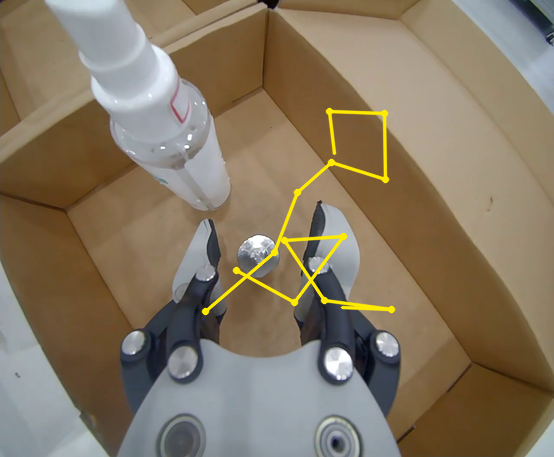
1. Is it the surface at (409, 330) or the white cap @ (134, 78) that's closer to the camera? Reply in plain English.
Between the surface at (409, 330) and the white cap @ (134, 78), the one closer to the camera is the white cap @ (134, 78).
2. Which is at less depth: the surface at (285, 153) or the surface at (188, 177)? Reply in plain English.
Of the surface at (285, 153) and the surface at (188, 177), the camera is closer to the surface at (188, 177).
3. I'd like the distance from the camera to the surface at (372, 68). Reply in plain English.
The image puts the surface at (372, 68) at a depth of 13.7 cm.
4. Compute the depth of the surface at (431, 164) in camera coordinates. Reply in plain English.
The estimated depth of the surface at (431, 164) from the camera is 11.7 cm.
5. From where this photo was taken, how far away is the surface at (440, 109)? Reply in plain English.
In this image, the depth of the surface at (440, 109) is roughly 15.6 cm.
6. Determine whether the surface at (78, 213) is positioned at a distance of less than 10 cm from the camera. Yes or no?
no
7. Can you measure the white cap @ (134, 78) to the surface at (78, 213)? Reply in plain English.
The actual distance between the white cap @ (134, 78) and the surface at (78, 213) is close to 16.2 cm.
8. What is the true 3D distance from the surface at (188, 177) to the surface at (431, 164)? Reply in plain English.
The distance of the surface at (188, 177) from the surface at (431, 164) is about 13.6 cm.
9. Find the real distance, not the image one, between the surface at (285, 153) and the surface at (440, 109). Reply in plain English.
The 3D distance between the surface at (285, 153) and the surface at (440, 109) comes to 13.0 cm.
